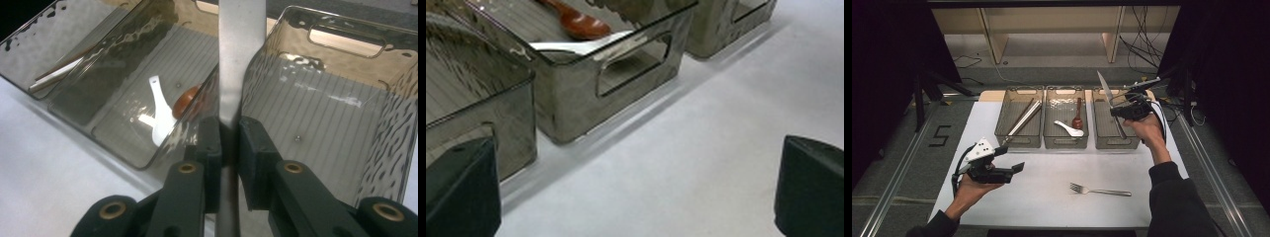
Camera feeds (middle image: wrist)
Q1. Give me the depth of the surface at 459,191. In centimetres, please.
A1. 7.2 cm

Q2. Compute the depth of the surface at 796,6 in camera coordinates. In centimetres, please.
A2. 51.3 cm

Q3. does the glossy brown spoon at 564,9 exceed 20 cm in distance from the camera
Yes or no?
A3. yes

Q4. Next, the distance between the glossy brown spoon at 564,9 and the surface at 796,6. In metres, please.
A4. 0.313 m

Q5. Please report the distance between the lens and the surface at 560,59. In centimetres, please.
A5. 36.3 cm

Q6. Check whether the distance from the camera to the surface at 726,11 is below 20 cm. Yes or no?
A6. no

